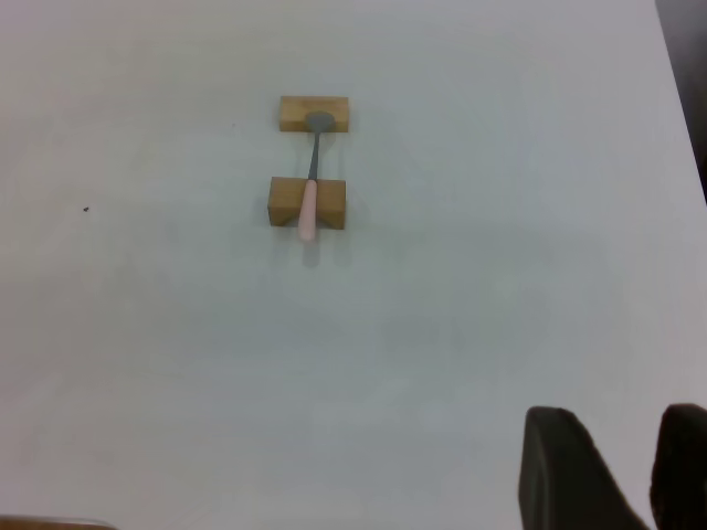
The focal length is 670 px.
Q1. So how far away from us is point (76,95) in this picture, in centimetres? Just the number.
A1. 62.9

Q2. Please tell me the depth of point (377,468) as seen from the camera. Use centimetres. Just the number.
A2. 46.0

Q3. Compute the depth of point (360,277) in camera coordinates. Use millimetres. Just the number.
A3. 537

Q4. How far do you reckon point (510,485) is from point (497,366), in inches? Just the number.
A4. 3.4

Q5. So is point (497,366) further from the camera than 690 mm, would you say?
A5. No

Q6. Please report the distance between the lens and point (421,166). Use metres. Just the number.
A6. 0.598

